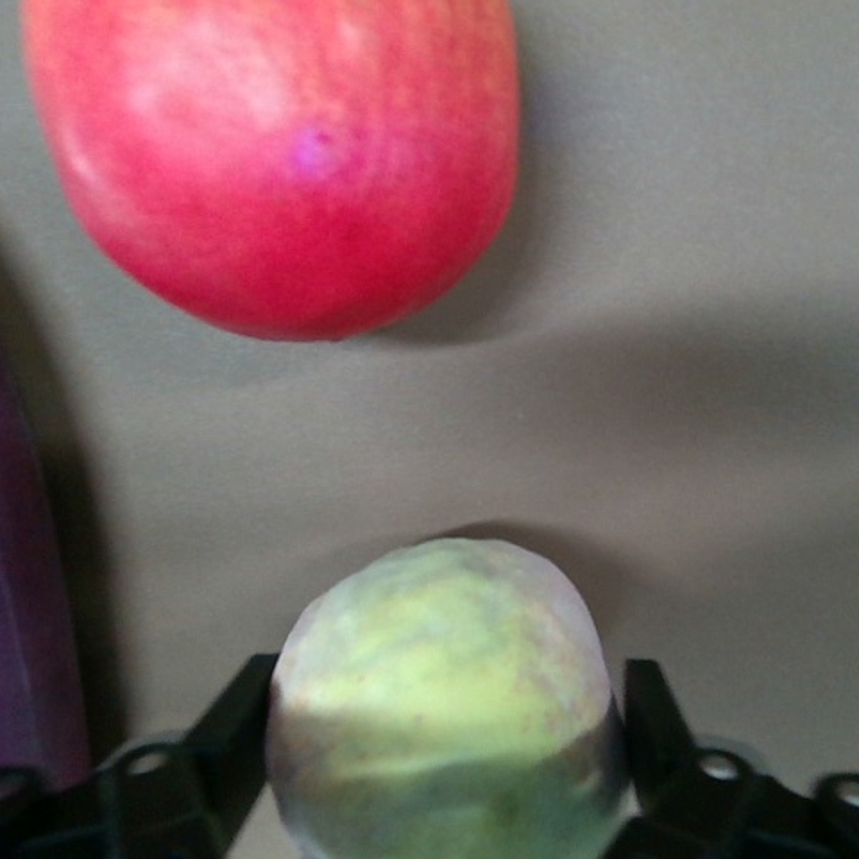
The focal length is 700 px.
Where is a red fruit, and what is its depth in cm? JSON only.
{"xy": [296, 165], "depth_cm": 9.0}
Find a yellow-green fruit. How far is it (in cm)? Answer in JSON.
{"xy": [442, 725], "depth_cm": 11.7}
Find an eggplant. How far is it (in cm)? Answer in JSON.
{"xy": [6, 697], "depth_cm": 15.2}
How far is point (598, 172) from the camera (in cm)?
15.1
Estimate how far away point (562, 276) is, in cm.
15.7
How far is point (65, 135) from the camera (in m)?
0.093
